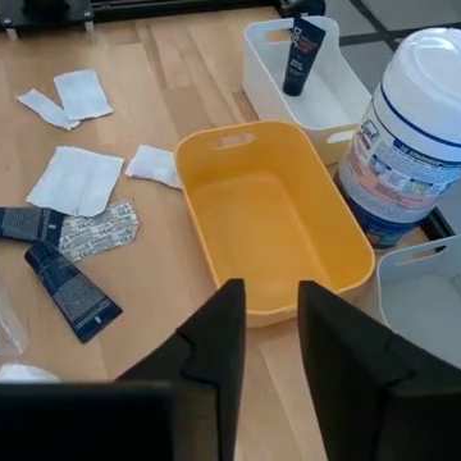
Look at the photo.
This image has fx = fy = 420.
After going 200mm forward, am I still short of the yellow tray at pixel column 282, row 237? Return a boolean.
true

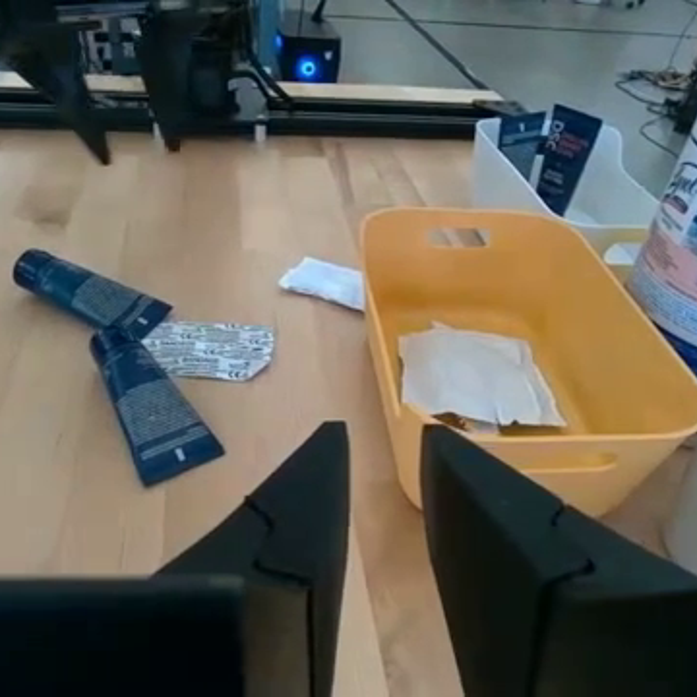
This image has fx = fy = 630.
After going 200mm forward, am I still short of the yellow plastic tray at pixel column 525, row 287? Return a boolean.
true

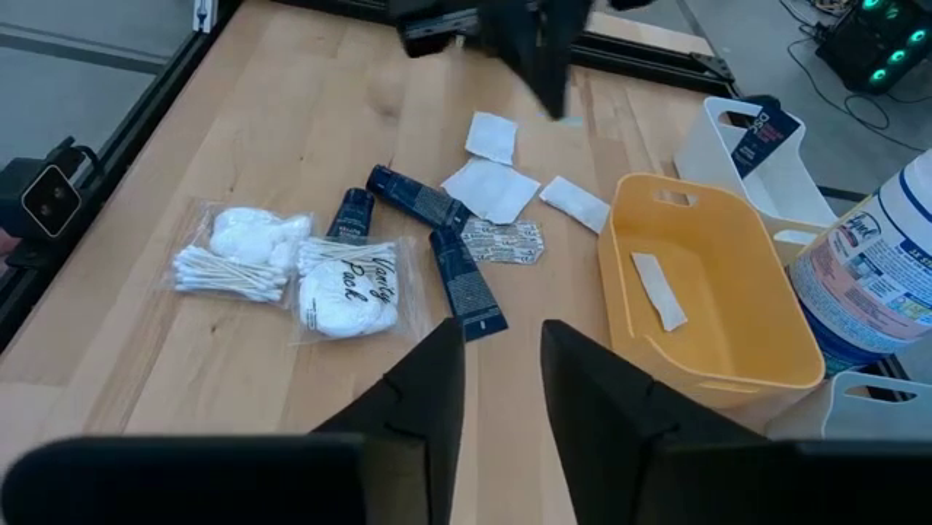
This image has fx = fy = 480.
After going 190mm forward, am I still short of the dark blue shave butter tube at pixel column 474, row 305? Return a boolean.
true

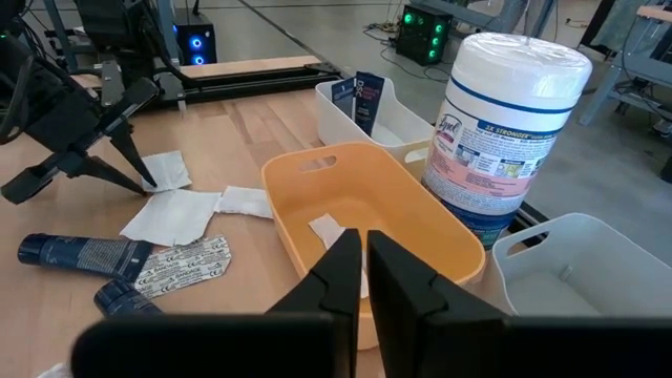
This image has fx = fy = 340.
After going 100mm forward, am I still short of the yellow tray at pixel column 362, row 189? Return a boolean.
true

